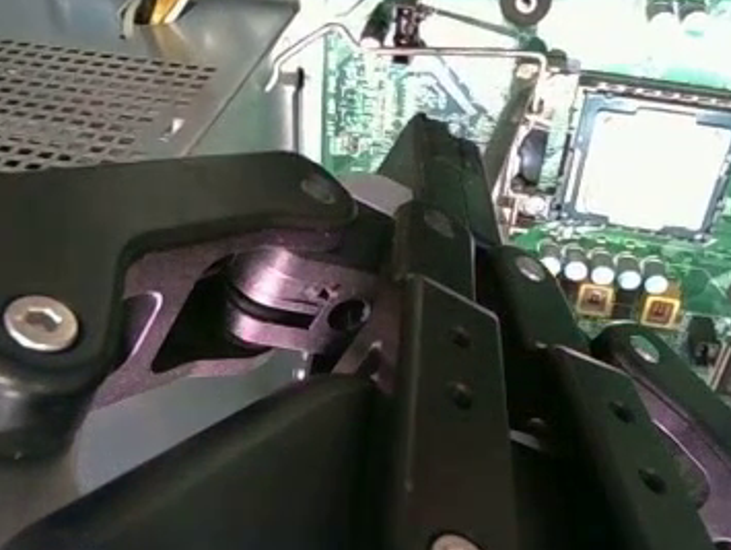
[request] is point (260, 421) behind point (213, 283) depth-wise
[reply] no
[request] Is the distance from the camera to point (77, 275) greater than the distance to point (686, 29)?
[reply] no
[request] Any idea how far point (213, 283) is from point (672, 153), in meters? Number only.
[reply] 0.135
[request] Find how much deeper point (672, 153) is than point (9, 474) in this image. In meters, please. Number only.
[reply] 0.130
